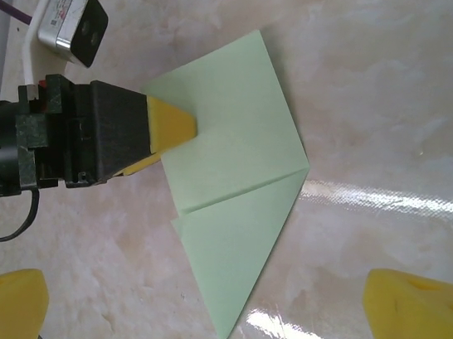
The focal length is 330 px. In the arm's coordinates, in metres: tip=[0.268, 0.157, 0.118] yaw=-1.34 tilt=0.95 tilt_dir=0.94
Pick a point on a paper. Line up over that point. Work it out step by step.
Paper: at (236, 178)
Going straight down, the gripper lands at: (344, 260)
Gap right in the picture ~ -0.069 m
Gap up in the picture ~ 0.051 m
Picture right, in the arm's axes = (cos(yaw), sin(yaw)) = (cos(-1.34), sin(-1.34)) = (0.229, -0.973)
Picture up, in the arm's axes = (-sin(yaw), cos(yaw)) = (0.973, 0.229)
Move = gap right * picture right + gap up * picture up = -0.069 * (0.229, -0.973) + 0.051 * (0.973, 0.229) = (0.034, 0.079) m
Target = tip + move = (0.268, 0.157) + (0.034, 0.079) = (0.302, 0.236) m
Length of the move = sqrt(0.034**2 + 0.079**2) = 0.086 m
Already lined up (within 0.02 m)? 0.086 >= 0.02, so no
